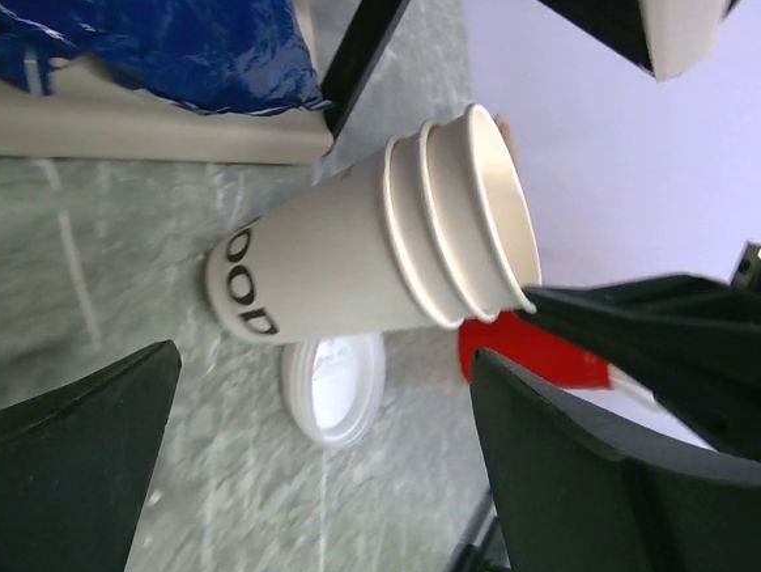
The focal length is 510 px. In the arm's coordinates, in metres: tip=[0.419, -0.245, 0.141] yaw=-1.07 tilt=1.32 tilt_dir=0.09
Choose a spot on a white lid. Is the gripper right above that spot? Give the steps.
White lid: pixel (332, 376)
Going straight down, the gripper lands at: (83, 367)
Offset right in the image ≈ 0.166 m
Offset up in the image ≈ 0.006 m
Image right, in the arm's axes = (cos(yaw), sin(yaw)) = (cos(-1.07), sin(-1.07)) = (0.480, -0.877)
Image up, in the arm's axes = (-sin(yaw), cos(yaw)) = (0.877, 0.480)
Move = offset right * image right + offset up * image up = 0.166 * (0.480, -0.877) + 0.006 * (0.877, 0.480) = (0.085, -0.143) m
New position = tip + move = (0.419, -0.245) + (0.085, -0.143) = (0.504, -0.388) m
Length of the move = sqrt(0.085^2 + (-0.143)^2) = 0.166 m
Lined up (within 0.02 m)? 0.166 >= 0.02, so no
